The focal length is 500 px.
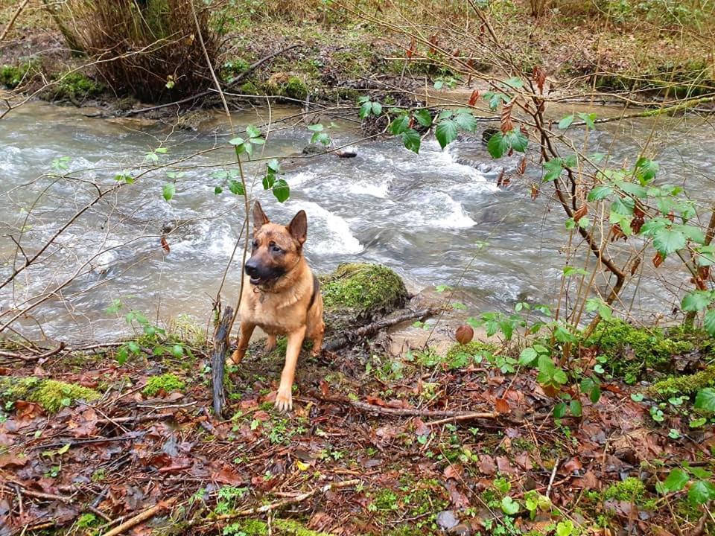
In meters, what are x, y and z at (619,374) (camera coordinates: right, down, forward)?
(2.15, 0.88, 4.09)

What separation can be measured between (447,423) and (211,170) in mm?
8406

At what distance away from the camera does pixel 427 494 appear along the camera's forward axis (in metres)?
2.90

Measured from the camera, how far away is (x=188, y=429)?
3.35 m

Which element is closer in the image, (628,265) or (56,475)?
(56,475)

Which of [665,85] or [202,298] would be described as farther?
[202,298]

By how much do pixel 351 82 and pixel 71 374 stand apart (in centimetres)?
1221

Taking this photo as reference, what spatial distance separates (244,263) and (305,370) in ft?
3.64

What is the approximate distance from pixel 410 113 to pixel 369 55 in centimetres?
1446

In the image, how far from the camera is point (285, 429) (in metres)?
3.45

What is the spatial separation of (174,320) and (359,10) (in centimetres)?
384

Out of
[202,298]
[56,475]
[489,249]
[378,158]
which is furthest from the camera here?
[378,158]

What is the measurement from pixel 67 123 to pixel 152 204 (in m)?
5.46

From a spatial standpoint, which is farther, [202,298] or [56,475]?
[202,298]

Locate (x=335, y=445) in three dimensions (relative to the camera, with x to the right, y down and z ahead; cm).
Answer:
(-15, 119, 333)

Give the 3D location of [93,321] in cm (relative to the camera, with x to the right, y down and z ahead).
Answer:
(-316, 64, 597)

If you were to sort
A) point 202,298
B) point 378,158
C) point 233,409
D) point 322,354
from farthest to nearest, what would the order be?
point 378,158, point 202,298, point 322,354, point 233,409

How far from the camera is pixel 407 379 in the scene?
423 centimetres

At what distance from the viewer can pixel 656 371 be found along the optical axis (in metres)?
4.05

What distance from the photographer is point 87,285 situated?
677cm

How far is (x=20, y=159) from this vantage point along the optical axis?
10203mm

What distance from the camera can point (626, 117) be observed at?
3.17 meters

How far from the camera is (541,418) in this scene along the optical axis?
3.51 meters
